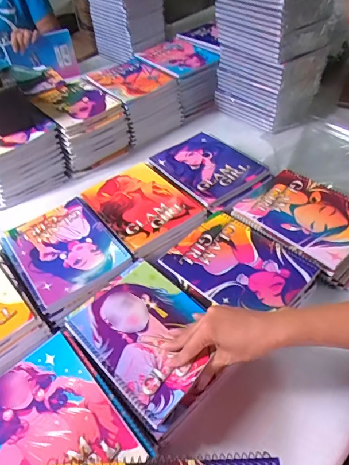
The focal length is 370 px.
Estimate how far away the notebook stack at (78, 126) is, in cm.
88.7
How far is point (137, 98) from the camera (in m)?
0.89
